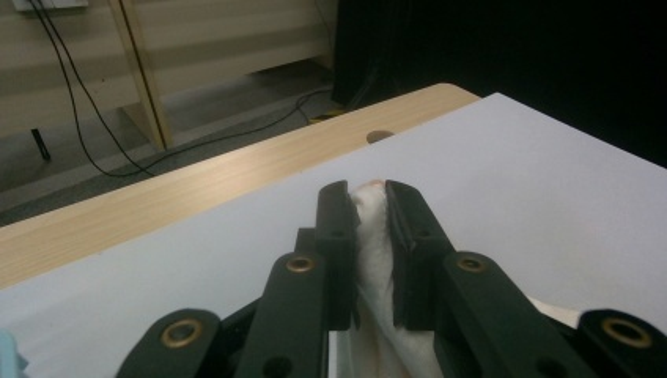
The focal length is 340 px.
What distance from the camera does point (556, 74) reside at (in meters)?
0.925

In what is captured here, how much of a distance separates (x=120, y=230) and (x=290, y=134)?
23.5cm

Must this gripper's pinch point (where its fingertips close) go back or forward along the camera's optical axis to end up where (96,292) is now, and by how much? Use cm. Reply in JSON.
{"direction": "forward", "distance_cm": 14.2}

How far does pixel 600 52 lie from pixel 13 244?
114.0 cm

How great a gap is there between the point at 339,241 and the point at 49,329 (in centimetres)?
26.3

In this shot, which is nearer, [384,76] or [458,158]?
[458,158]

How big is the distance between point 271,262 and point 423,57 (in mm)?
1237

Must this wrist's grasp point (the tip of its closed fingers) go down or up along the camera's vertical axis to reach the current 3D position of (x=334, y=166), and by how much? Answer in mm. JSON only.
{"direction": "up", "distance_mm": 34}

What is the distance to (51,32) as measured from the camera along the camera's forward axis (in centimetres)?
96.1

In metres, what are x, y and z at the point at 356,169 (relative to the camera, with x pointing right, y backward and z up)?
(0.025, -0.392, 0.023)

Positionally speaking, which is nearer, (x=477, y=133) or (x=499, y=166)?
(x=499, y=166)

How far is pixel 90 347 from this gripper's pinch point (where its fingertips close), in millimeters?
228

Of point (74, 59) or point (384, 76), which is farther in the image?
point (384, 76)

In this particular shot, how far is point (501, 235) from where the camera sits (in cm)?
33.4

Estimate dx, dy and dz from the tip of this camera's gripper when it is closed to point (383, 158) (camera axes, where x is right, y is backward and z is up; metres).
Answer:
(0.049, -0.298, 0.045)

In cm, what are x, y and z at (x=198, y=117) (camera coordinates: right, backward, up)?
(-64.3, -162.2, 34.2)

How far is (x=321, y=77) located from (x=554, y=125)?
5.536 feet

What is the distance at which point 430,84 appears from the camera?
1.334 meters

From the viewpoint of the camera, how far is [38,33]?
948mm

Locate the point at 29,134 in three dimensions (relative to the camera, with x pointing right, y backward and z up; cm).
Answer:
(-126.9, -141.0, 22.7)

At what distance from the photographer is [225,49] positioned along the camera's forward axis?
4.556 feet

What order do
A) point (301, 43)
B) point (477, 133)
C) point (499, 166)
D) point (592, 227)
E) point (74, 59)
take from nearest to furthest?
1. point (592, 227)
2. point (499, 166)
3. point (477, 133)
4. point (74, 59)
5. point (301, 43)

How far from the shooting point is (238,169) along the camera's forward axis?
0.407 metres

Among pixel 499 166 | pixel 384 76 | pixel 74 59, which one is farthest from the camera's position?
pixel 384 76

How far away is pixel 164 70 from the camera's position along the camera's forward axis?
4.165 ft

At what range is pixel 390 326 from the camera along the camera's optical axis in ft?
0.283

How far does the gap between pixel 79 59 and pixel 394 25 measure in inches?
42.28
